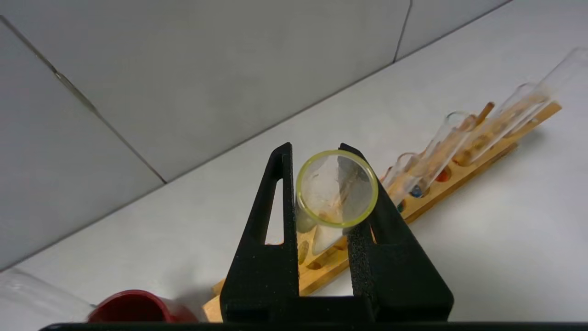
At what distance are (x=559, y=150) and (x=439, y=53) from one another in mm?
222

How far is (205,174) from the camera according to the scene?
0.410 metres

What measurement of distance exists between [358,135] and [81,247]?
392mm

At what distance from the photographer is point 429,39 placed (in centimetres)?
49.0

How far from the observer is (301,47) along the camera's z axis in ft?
1.139

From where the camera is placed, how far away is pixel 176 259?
0.354 meters

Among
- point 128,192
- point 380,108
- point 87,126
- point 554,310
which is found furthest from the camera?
point 380,108

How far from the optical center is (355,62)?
16.82 inches

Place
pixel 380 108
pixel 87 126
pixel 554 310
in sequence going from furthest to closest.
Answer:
pixel 380 108 > pixel 554 310 > pixel 87 126

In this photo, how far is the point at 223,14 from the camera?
26.6 cm

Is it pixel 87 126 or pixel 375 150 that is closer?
pixel 87 126

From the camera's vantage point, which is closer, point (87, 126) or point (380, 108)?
point (87, 126)

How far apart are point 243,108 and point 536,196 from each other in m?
0.380

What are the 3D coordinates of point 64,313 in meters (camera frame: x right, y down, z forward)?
(-0.259, 0.171, 0.334)

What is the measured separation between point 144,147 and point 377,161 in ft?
0.955

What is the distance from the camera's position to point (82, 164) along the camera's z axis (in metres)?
0.310

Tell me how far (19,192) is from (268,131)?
288 mm

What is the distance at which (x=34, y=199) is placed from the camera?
310 millimetres

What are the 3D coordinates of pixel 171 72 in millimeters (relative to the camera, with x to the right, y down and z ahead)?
(-115, -87, 284)

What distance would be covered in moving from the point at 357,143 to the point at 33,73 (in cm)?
34.9

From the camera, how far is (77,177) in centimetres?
31.9

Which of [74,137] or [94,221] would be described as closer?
[74,137]

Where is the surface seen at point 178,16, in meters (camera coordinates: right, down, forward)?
(-0.095, -0.123, 0.247)
